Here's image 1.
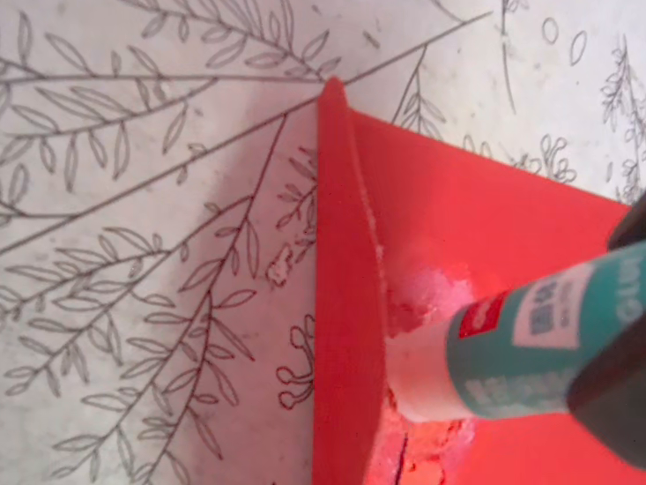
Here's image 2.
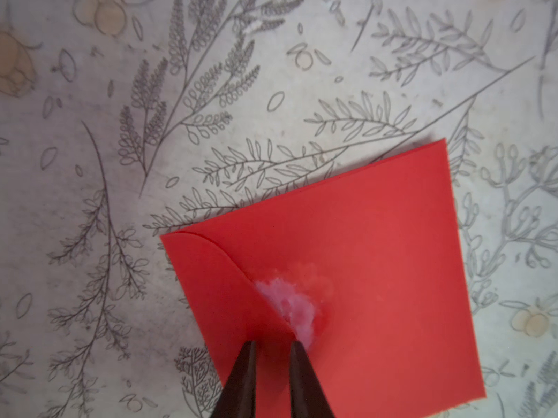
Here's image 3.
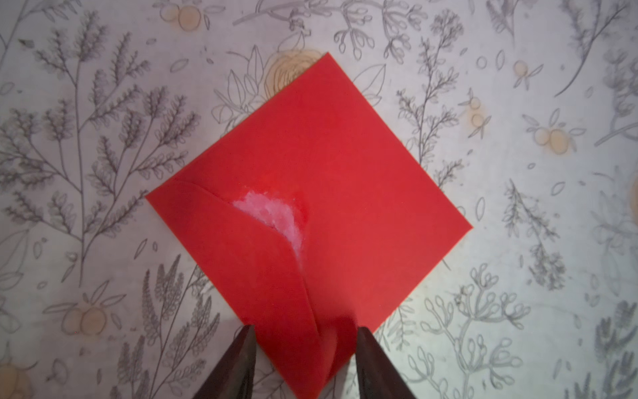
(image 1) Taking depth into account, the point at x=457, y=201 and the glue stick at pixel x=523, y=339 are 5.6 cm apart.
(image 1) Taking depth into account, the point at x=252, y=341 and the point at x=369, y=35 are 6.2 cm apart.
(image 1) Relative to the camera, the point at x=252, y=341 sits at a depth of 9.9 cm.
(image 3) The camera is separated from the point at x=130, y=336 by 8.4 cm.
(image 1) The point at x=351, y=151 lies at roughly 10.4 cm from the camera.
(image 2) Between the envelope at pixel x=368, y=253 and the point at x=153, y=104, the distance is 9.2 cm.
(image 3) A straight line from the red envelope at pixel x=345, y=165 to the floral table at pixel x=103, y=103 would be 10.7 cm long.
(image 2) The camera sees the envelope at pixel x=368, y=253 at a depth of 8.9 cm.
